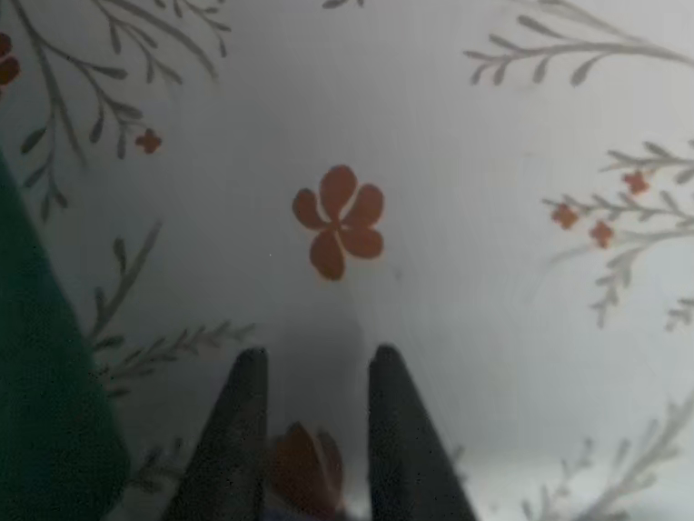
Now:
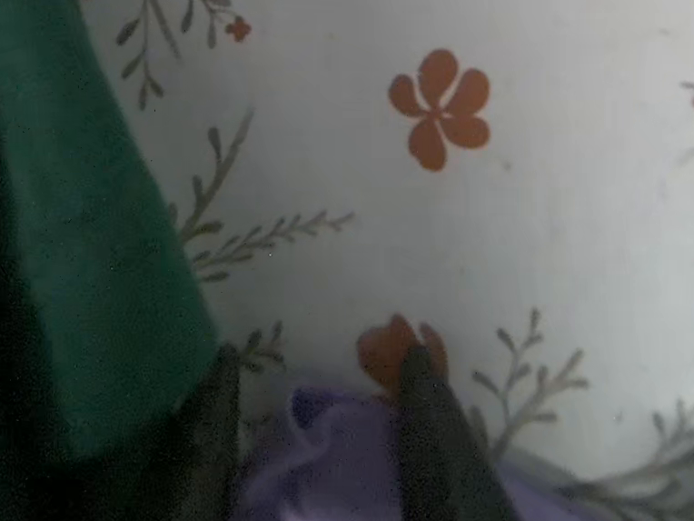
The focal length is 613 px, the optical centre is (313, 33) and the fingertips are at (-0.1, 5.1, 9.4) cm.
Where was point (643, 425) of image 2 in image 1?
[514, 512]
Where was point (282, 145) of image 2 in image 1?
[189, 257]
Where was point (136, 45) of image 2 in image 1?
[42, 154]
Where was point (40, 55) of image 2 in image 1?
out of view
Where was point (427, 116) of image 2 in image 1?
[327, 228]
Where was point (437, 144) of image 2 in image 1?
[336, 254]
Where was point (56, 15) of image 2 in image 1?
out of view
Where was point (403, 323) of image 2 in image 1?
[302, 432]
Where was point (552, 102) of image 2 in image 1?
[437, 215]
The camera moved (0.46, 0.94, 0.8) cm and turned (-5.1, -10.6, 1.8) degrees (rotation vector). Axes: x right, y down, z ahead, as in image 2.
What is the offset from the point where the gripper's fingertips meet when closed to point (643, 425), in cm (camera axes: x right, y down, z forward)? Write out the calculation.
In image 1: (514, 512)
Lens distortion: small, but non-square pixels can throw off triangulation
Depth ≈ 9.0 cm
Right of the camera ≈ 4.9 cm
Down from the camera ≈ 5.4 cm
Offset = (right, down, depth) - fingertips = (4.9, 5.4, 9.0) - (-0.1, 5.1, 9.4) = (5.0, 0.3, -0.4) cm
Would the fingertips close on that exact spot? maybe
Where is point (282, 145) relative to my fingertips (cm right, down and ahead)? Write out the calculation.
In image 1: (189, 257)
Lens distortion: small, but non-square pixels can throw off triangulation
Depth ≈ 10.4 cm
Right of the camera = (x - centre x) · depth / focal length = (282 - 313) · 10.4 / 613 = -0.5 cm
Down from the camera = (y - centre y) · depth / focal length = (145 - 33) · 10.4 / 613 = 1.9 cm
Offset = (right, down, depth) - fingertips = (-0.5, 1.9, 10.4) - (-0.1, 5.1, 9.4) = (-0.4, -3.2, 1.0) cm
Would the fingertips close on that exact spot? no
